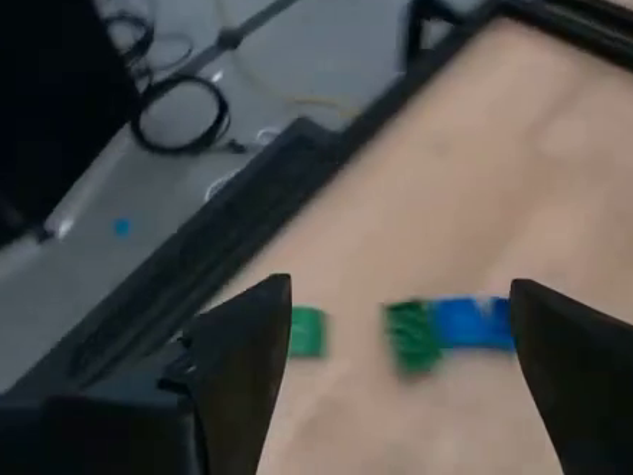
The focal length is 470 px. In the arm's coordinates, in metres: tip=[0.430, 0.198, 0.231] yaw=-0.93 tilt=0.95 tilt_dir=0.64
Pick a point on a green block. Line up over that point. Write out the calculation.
Green block: pixel (308, 318)
Spot straight below the gripper: (382, 452)
Error right in the image ≈ -0.051 m
Error up in the image ≈ 0.082 m
Image right, in the arm's axes = (cos(yaw), sin(yaw)) = (cos(-0.93), sin(-0.93)) = (0.598, -0.802)
Image up, in the arm's axes = (-sin(yaw), cos(yaw)) = (0.802, 0.598)
Move = error right · image right + error up · image up = -0.051 · (0.598, -0.802) + 0.082 · (0.802, 0.598) = (0.035, 0.090) m
Goal = tip + move = (0.430, 0.198) + (0.035, 0.090) = (0.465, 0.288) m
Distance to move = √(0.035² + 0.090²) = 0.097 m
Already lined up (within 0.02 m)? 0.097 ≥ 0.02, so no
